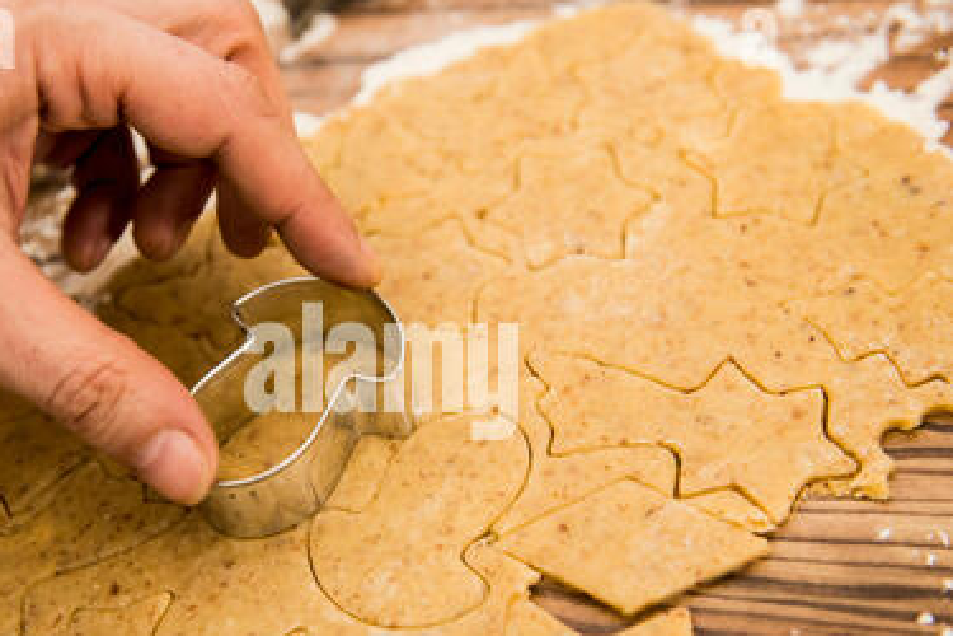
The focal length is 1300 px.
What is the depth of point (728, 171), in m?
0.363
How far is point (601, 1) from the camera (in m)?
0.433
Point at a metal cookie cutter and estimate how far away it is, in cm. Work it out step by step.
Position in the image: (331, 426)
Edges: (250, 535), (344, 288)
Size in the image = √((344 - 250)² + (535 - 288)²) = 264 px
Physical size ≈ 6.2 cm
Depth = focal length × physical size / size in the image = 1300 × 6.2 / 264 = 30.5 cm
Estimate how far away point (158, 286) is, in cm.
36.8
